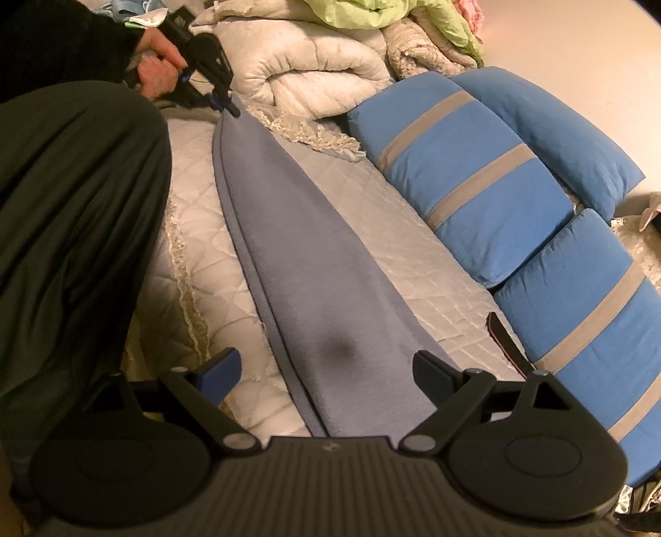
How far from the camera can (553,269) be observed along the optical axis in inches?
19.18

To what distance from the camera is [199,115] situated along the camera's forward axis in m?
0.44

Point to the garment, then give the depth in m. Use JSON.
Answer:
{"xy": [314, 280], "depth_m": 0.248}

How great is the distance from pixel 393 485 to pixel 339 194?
1.621 ft

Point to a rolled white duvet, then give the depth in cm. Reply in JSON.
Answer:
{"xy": [314, 78], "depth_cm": 64.7}

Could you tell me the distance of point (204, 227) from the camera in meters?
0.27

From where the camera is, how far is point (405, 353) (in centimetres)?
24.1

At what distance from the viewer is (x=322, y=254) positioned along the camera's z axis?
27.1cm

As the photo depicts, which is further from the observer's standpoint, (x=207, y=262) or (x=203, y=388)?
(x=207, y=262)

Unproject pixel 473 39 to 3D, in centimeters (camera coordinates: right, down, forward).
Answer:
(50.7, -84.3, 74.1)

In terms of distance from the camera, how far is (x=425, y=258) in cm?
51.0

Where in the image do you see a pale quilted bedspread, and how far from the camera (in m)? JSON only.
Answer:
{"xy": [417, 264], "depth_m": 0.460}

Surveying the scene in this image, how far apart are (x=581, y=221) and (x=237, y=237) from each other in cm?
65.6

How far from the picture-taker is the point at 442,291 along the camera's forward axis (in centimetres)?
44.3

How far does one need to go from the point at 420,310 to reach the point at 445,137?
49.1cm

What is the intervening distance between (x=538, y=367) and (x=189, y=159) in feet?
2.21

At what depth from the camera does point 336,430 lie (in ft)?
0.58

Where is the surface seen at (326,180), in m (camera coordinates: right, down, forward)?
(-0.004, -0.175, 0.525)

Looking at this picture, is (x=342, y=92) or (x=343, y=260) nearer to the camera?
(x=343, y=260)

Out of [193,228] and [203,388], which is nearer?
[203,388]
